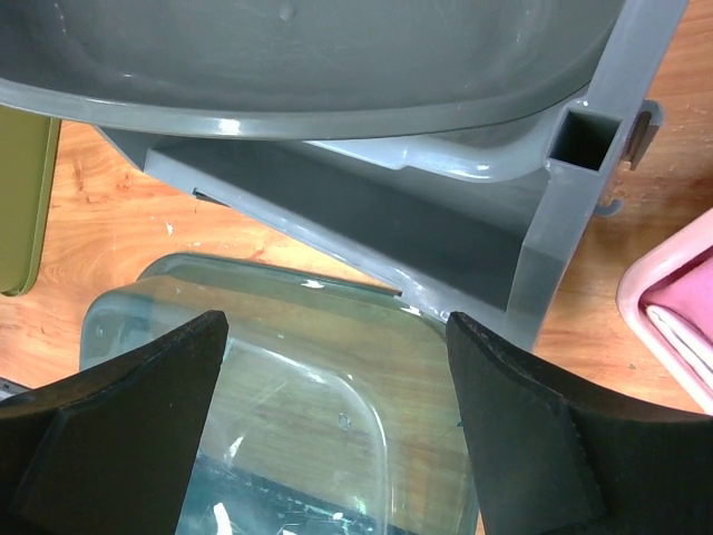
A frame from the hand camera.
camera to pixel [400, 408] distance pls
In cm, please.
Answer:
32.2 centimetres
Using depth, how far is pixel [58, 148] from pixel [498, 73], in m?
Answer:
0.538 metres
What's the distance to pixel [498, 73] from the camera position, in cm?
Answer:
18.5 centimetres
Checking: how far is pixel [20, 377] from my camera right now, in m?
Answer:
0.613 metres
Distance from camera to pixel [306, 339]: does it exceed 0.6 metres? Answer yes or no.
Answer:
No
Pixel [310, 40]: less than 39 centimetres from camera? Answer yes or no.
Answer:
Yes
